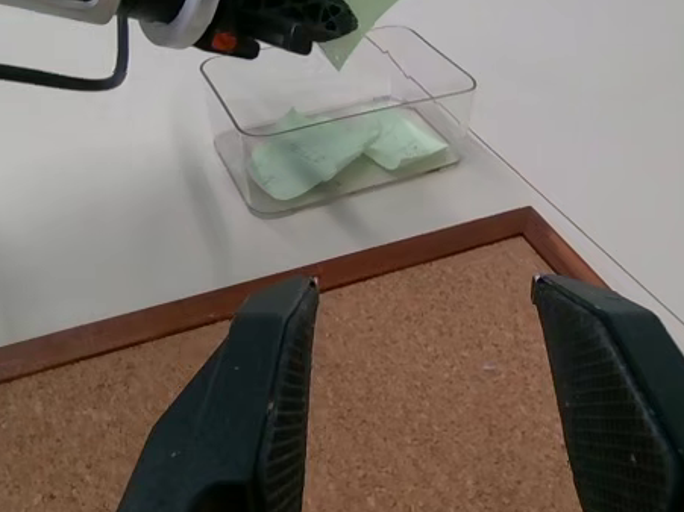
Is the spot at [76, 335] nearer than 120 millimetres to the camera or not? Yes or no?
No
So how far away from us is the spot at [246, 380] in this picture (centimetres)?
6.8 centimetres
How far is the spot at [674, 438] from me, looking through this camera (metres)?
0.059 metres
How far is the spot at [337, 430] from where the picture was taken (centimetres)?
23.8 centimetres
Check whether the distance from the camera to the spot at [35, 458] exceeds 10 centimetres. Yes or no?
Yes
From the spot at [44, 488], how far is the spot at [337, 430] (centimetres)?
10.9 centimetres
